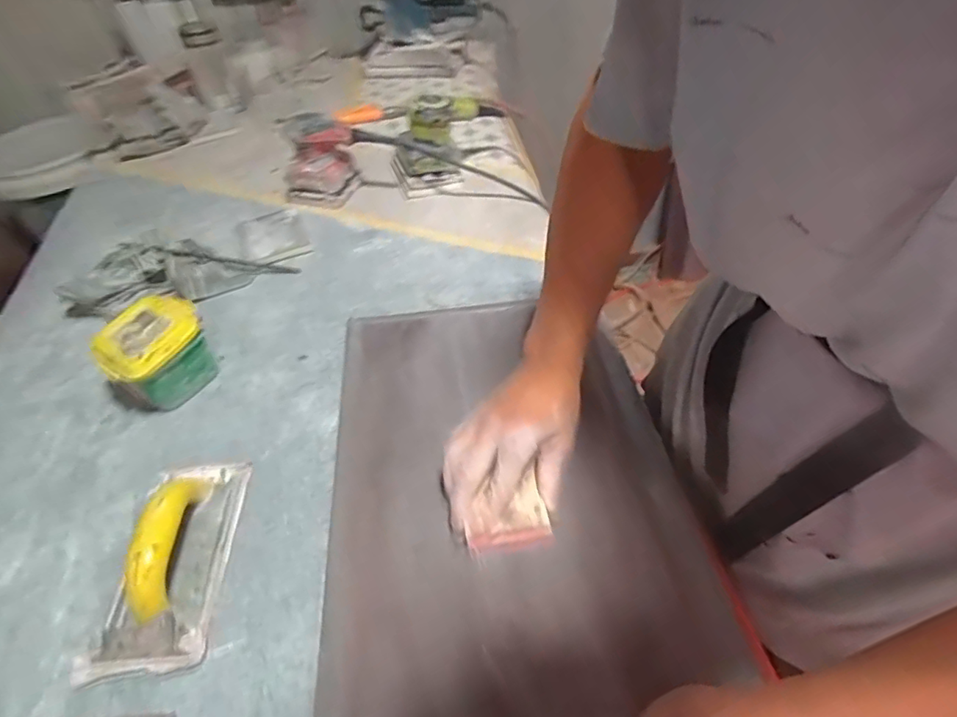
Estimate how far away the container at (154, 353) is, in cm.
62.1
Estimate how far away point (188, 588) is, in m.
0.45
